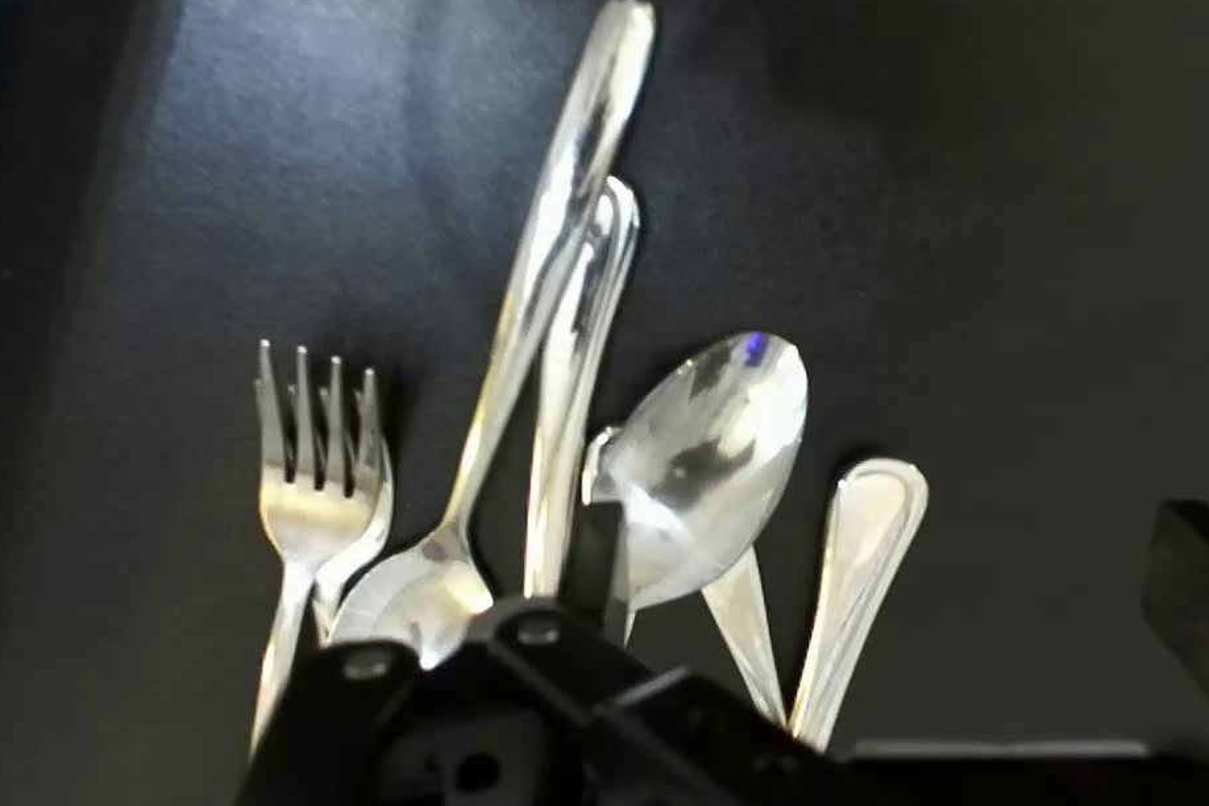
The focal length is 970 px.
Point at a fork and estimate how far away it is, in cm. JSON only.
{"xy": [319, 505], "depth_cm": 22.4}
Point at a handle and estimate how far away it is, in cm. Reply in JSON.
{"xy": [881, 495], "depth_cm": 23.4}
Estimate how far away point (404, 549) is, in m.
0.233
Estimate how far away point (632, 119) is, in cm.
20.0
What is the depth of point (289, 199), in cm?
20.1
